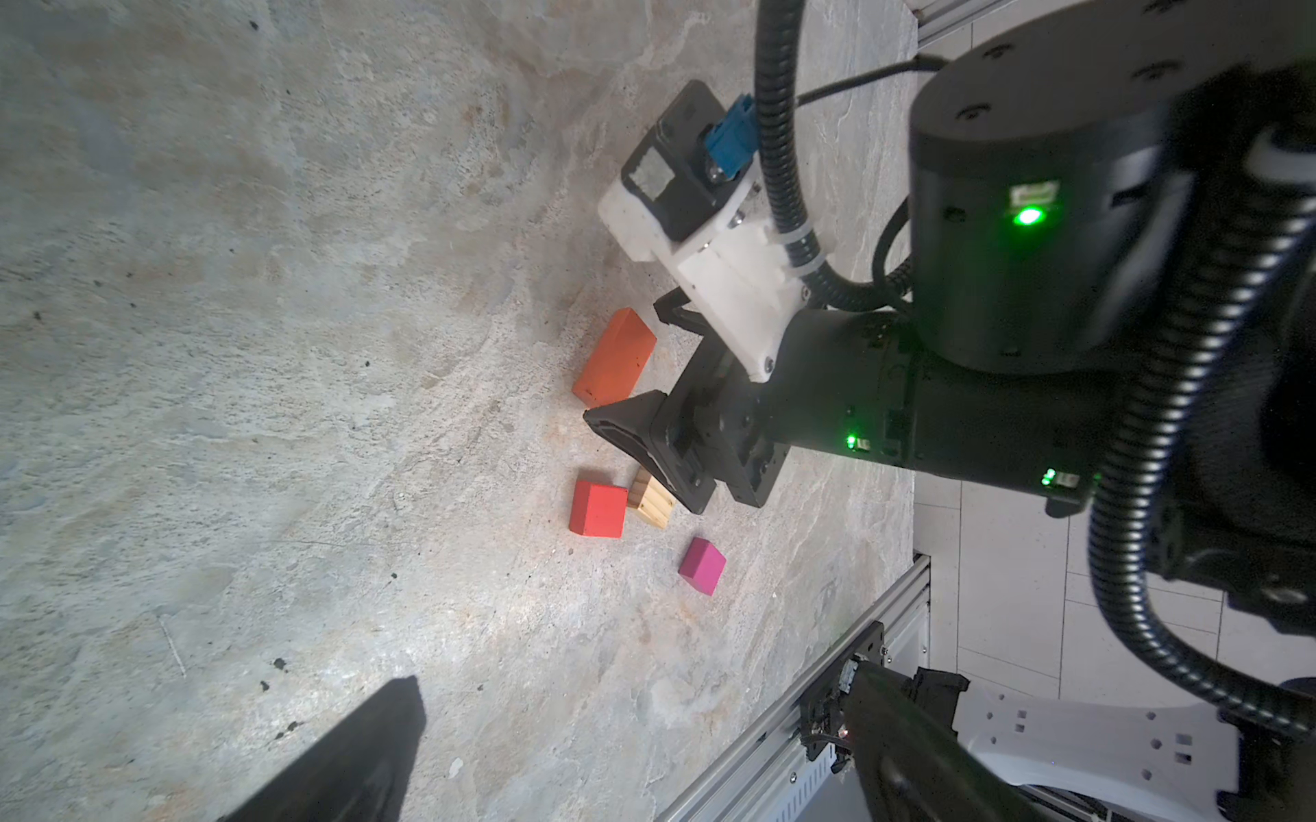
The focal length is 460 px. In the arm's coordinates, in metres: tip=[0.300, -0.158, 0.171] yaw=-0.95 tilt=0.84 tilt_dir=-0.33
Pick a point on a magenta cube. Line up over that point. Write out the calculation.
Magenta cube: at (701, 566)
Where the gripper would land: (394, 551)
Error right in the picture ≈ 0.207 m
Error up in the picture ≈ -0.045 m
Picture right, in the arm's axes = (cos(yaw), sin(yaw)) = (cos(-0.95), sin(-0.95)) = (0.582, -0.813)
Picture up, in the arm's axes = (-sin(yaw), cos(yaw)) = (0.813, 0.582)
Move = error right × picture right + error up × picture up = 0.207 × (0.582, -0.813) + (-0.045) × (0.813, 0.582) = (0.084, -0.194) m
New position = tip + move = (0.300, -0.158) + (0.084, -0.194) = (0.384, -0.352) m
Distance to move = √(0.084² + (-0.194)²) = 0.211 m
Lined up before moving (within 0.02 m)? 0.211 ≥ 0.02, so no
